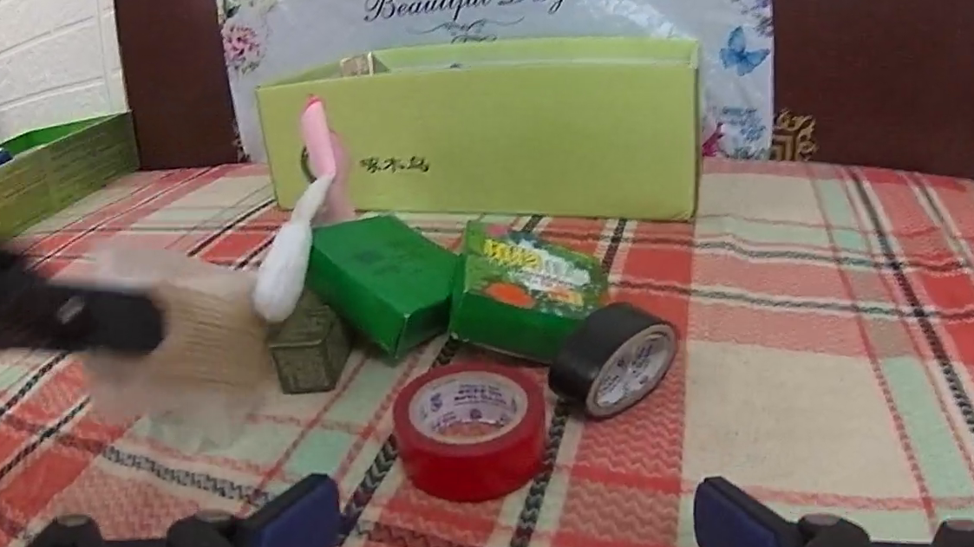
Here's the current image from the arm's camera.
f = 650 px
If you use the black tape roll at (613,359) as a reference, is the bag at (210,328) on the left or the right in the photo?
a) right
b) left
b

Would you say the red tape roll at (470,428) is narrower than 2 centimetres?
a) No
b) Yes
a

Measured from the camera, is the bag at (210,328) closer or farther than the green tray at (10,181)?
a) closer
b) farther
a

